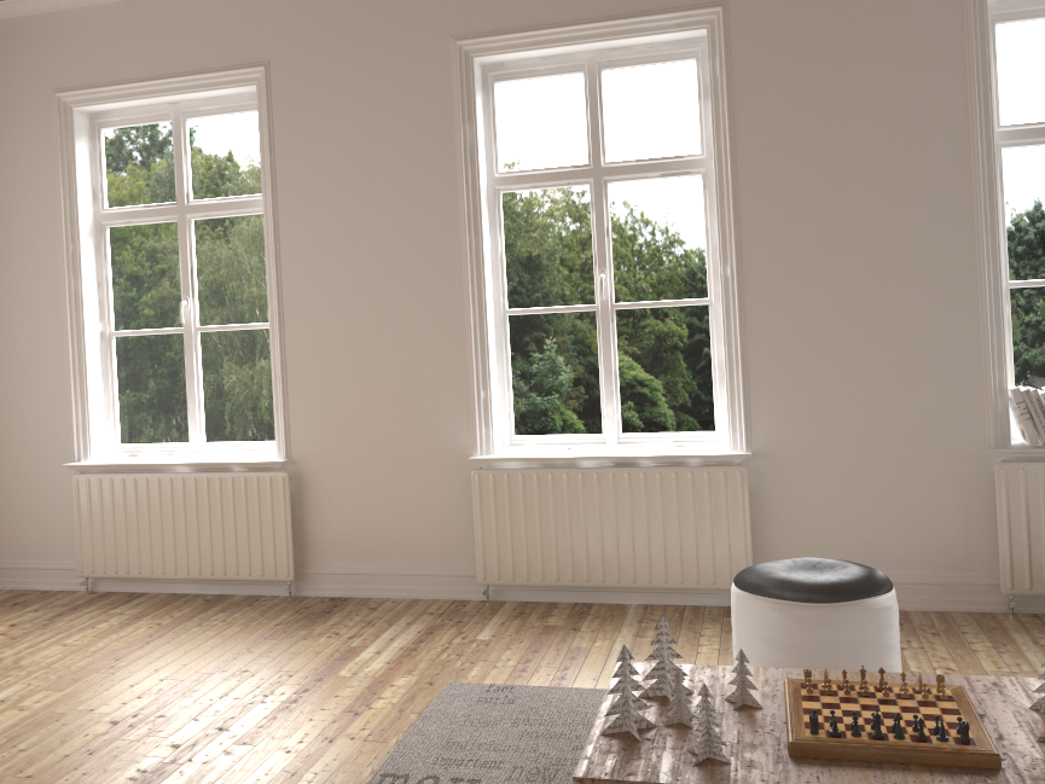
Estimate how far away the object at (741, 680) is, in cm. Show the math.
Edge pixels: (739, 650), (755, 708)
Real span ≈ 15.2 cm
Span in the image = √((755 − 739)² + (708 − 650)²) = 60 px
Focal length ≈ 1070 px
Distance = focal length × real span / span in the image = 1070 × 15.2 / 60 = 271.1 cm
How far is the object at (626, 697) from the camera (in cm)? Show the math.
Edge pixels: (623, 644), (607, 735)
Real span ≈ 22.0 cm
Span in the image = √((623 − 607)² + (735 − 644)²) = 92 px
Distance = focal length × real span / span in the image = 1070 × 22.0 / 92 = 255.9 cm
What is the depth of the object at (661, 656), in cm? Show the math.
Edge pixels: (663, 616), (643, 697)
Real span ≈ 21.7 cm
Span in the image = √((663 − 643)² + (697 − 616)²) = 83 px
Distance = focal length × real span / span in the image = 1070 × 21.7 / 83 = 279.7 cm
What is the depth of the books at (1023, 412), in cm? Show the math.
Edge pixels: (1013, 387), (1035, 446)
Real span ≈ 25.7 cm
Span in the image = √((1035 − 1013)² + (446 − 387)²) = 63 px
Distance = focal length × real span / span in the image = 1070 × 25.7 / 63 = 436.5 cm
